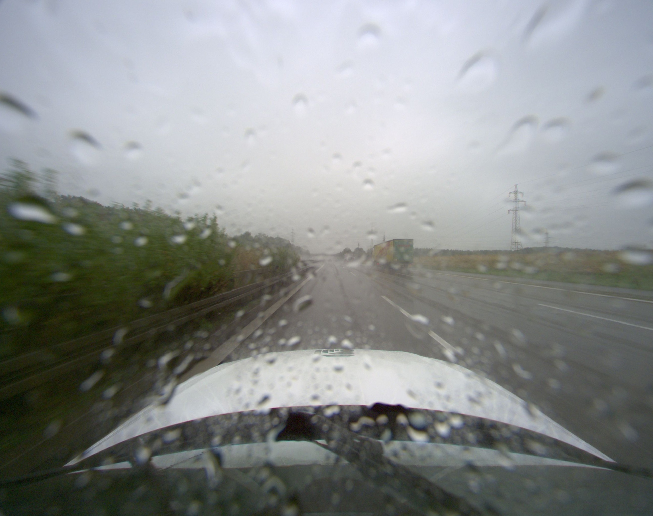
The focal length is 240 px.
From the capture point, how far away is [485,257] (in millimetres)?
29900

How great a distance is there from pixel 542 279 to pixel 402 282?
46.6ft

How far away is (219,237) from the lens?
4.92 meters

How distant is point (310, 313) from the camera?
672 cm

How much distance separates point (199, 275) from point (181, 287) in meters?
0.35

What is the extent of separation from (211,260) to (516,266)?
27.5 m

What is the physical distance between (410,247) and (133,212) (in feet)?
94.5

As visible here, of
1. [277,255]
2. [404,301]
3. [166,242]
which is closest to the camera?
[166,242]

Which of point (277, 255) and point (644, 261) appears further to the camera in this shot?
point (644, 261)

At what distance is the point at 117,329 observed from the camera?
271 centimetres

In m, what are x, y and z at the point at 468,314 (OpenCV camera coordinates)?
(3.54, 1.47, 6.31)

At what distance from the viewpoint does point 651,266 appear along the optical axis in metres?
13.9

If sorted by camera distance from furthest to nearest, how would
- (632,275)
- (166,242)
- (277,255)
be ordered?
(632,275) → (277,255) → (166,242)

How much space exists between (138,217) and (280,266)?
7.91 metres

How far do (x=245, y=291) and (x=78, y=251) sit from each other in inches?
208

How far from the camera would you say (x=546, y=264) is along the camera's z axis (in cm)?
2070

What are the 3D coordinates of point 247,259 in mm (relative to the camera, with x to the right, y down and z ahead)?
(-2981, 111, 8672)

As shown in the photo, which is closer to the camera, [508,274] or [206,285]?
[206,285]

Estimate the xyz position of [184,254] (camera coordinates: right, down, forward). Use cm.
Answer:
(-227, -4, 377)

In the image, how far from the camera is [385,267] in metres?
29.8

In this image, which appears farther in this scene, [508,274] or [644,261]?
[508,274]

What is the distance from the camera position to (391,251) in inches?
1170

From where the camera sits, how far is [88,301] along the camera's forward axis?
7.98 feet
